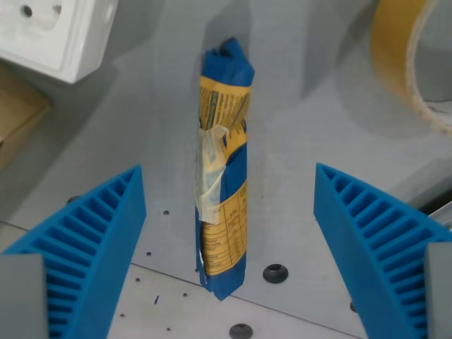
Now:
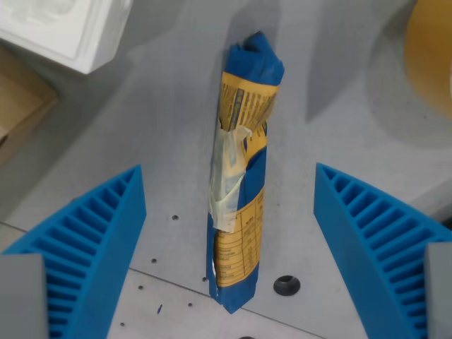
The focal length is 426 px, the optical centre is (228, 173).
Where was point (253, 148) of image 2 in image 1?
[233, 145]
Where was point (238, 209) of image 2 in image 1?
[220, 202]
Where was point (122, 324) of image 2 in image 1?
[122, 315]
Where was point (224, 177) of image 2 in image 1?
[205, 173]
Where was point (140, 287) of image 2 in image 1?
[137, 280]
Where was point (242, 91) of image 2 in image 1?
[216, 93]
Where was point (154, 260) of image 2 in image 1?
[149, 254]
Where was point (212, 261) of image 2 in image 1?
[200, 251]
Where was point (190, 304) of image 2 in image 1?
[185, 294]
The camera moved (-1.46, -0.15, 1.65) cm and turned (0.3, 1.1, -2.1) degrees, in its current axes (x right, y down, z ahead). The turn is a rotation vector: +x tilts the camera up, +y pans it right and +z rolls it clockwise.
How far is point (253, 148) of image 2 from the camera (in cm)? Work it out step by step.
In image 1: (233, 145)
Lens distortion: small
With the camera's turn undone = (233, 145) rotated by (-0.3, -1.1, 2.1) degrees = (226, 147)
Shift in x = 226 - 253 = -27 px
Pixels from centre = 226 - 228 = -2 px
Depth = (focal length * move right - pixels from centre * move ahead) / shift = (426 * (-1.46) - (-2) * 1.65) / (-27) = (-621.96 - (-3.3)) / (-27) = -618.66 / (-27) = 22.9 cm
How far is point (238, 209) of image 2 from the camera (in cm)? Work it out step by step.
In image 1: (220, 202)
Lens distortion: small
With the camera's turn undone = (220, 202) rotated by (-0.3, -1.1, 2.1) degrees = (211, 204)
Shift in x = 211 - 238 = -27 px
Pixels from centre = 211 - 228 = -17 px
Depth = (focal length * move right - pixels from centre * move ahead) / shift = (426 * (-1.46) - (-17) * 1.65) / (-27) = (-621.96 - (-28.05)) / (-27) = -593.91 / (-27) = 22.0 cm
